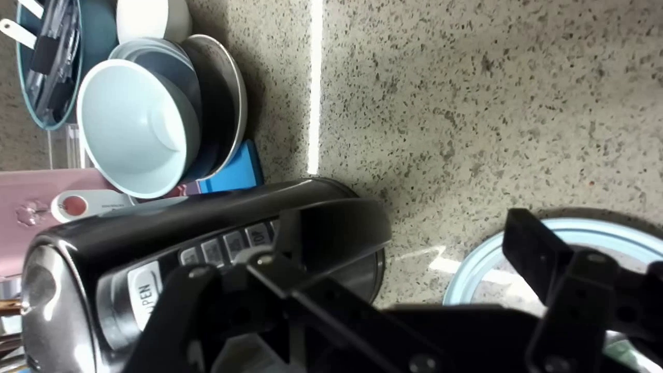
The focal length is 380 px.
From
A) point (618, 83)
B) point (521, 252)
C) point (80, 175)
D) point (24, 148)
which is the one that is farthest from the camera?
point (24, 148)

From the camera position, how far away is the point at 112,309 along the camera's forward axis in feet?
0.566

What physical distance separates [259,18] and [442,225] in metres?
0.309

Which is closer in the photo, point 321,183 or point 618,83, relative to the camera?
point 618,83

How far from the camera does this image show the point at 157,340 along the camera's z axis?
3.26 inches

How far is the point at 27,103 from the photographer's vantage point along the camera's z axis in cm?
59.4

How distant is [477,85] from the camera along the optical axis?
0.298 metres

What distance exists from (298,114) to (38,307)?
11.03 inches

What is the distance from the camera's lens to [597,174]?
0.841ft

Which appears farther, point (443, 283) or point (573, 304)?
point (443, 283)

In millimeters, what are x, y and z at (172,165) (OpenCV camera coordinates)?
(-195, -27, 459)

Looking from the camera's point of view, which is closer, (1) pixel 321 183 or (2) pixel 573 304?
(2) pixel 573 304

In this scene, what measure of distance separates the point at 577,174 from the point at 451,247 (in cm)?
10.8

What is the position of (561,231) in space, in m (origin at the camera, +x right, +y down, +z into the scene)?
(0.157, 0.030, 0.262)

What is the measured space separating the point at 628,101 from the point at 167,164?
45.0 centimetres

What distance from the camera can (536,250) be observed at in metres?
0.136

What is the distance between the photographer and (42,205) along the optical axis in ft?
1.255

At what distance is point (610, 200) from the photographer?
253 millimetres

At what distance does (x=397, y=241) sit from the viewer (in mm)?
350

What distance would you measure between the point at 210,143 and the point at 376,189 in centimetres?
18.9

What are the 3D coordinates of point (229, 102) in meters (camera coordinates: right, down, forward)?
(-0.119, -0.097, 0.436)

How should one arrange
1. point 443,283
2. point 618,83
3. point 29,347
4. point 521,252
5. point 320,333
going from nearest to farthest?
point 320,333 < point 521,252 < point 29,347 < point 618,83 < point 443,283

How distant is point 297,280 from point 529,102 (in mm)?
248
